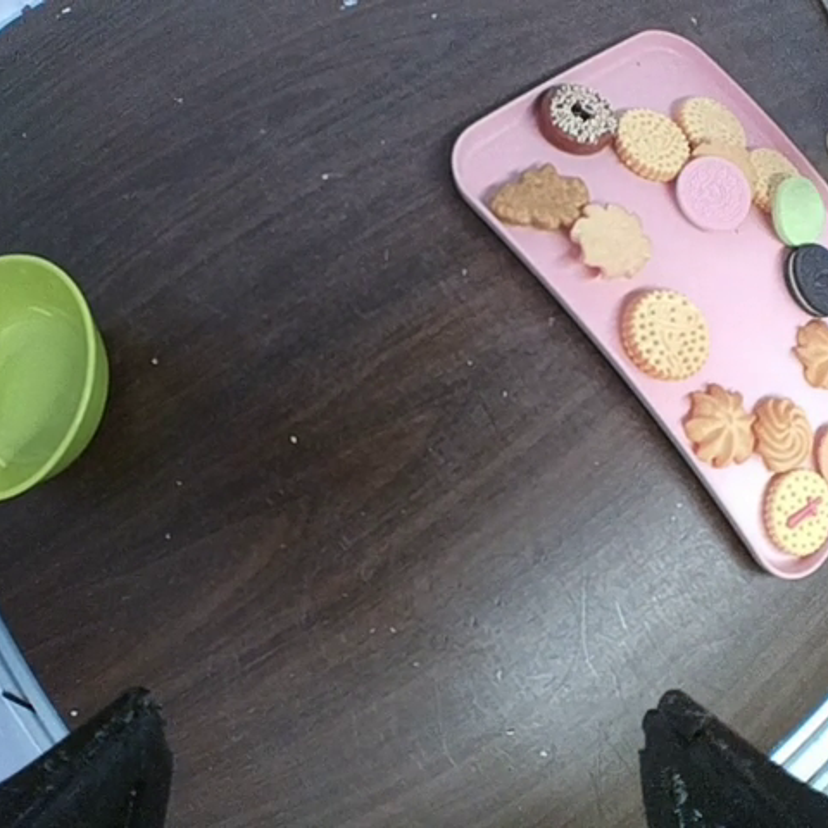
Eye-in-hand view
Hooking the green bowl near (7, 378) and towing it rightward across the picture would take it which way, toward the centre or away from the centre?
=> toward the centre
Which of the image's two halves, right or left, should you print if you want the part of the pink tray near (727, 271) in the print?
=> right
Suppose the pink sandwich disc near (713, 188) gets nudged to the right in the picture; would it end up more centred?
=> no
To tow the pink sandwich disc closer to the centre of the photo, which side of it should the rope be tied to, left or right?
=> left
